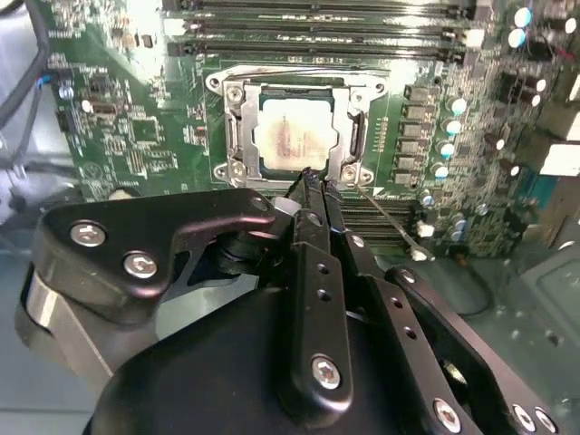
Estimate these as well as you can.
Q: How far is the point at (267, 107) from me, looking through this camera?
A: ~8.0 inches
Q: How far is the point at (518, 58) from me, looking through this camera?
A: ~7.6 inches
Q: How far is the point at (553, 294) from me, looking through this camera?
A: ~7.5 inches
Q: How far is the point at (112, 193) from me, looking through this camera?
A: ~9.3 inches
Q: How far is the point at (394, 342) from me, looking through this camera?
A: ~3.1 inches
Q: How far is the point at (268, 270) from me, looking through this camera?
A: ~4.4 inches
